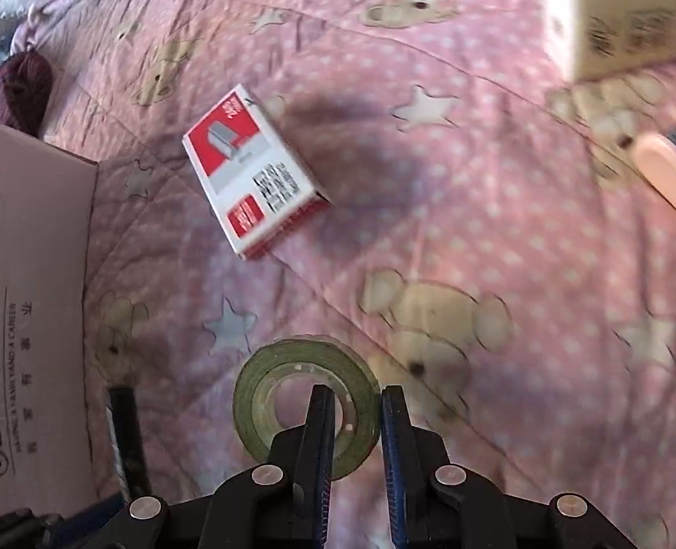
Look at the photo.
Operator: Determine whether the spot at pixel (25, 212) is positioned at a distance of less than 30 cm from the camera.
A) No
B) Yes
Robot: B
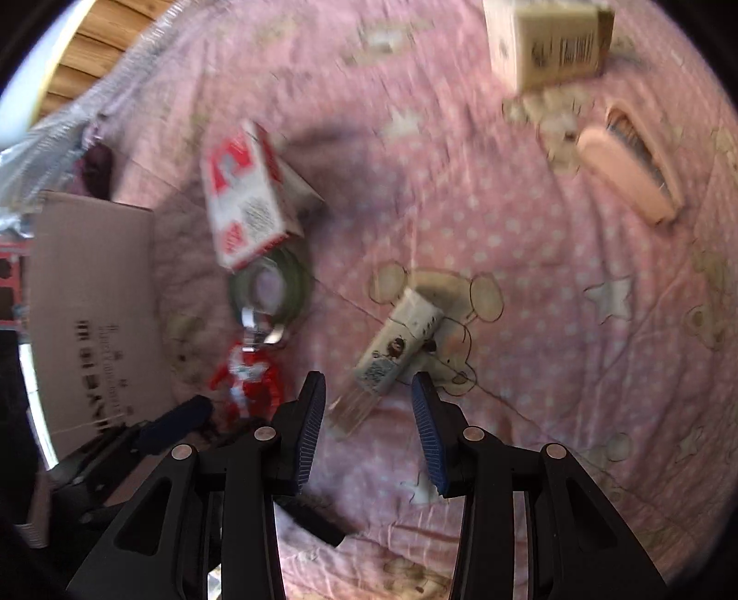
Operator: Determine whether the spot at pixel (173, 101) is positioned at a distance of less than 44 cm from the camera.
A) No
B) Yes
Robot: B
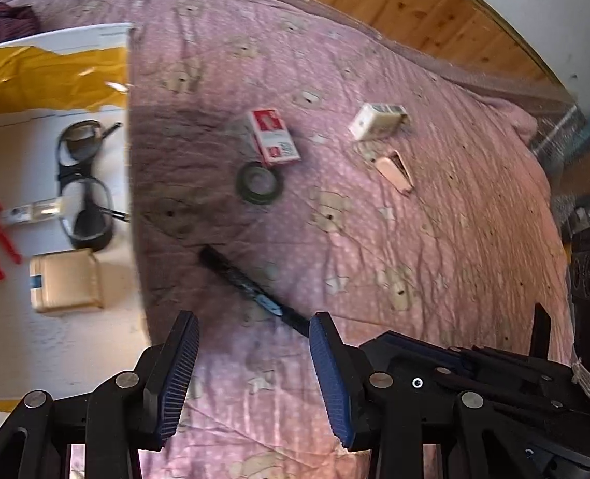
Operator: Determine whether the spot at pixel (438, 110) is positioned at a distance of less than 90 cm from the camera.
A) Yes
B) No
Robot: A
